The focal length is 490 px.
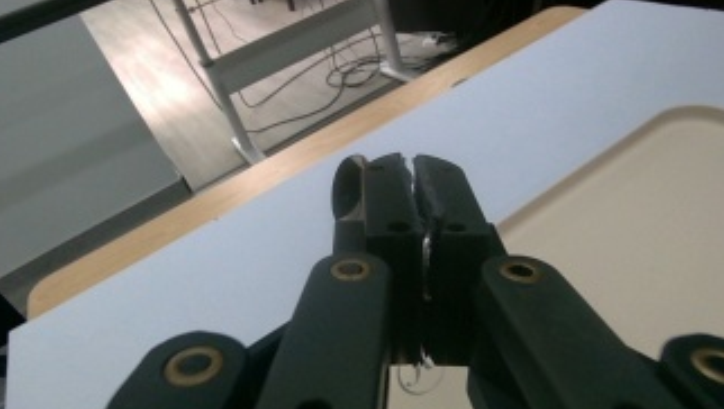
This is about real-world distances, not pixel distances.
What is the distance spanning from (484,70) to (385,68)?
6.178 feet

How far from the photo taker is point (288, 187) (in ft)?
1.647

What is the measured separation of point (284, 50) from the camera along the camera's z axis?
6.396 ft

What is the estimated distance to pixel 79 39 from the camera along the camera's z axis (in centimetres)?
152.5

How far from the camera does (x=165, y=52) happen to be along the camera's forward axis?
372.9 cm

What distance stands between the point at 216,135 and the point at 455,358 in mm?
2373

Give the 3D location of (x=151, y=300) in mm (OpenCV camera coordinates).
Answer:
(-179, 82, 420)

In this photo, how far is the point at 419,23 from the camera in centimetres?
222.0

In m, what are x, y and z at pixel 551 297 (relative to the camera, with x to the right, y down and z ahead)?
(0.028, 0.014, 0.070)

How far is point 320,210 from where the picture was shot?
45.8 centimetres

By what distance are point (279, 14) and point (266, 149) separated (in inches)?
68.21

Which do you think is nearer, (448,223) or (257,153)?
(448,223)

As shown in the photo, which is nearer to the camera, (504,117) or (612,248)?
(612,248)

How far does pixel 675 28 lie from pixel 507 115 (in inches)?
9.57

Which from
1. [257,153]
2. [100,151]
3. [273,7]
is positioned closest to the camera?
[100,151]

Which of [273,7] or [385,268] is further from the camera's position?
[273,7]

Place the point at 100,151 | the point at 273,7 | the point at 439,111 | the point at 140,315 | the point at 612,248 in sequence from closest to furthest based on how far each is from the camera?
the point at 612,248 → the point at 140,315 → the point at 439,111 → the point at 100,151 → the point at 273,7

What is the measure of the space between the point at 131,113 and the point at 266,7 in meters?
2.309

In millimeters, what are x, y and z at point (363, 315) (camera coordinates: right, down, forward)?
(0, 15, 67)

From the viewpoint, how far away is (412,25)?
224.6 centimetres

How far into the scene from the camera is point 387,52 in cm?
224.7

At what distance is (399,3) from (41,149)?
152.6 centimetres

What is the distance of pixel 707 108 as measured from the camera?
1.311ft
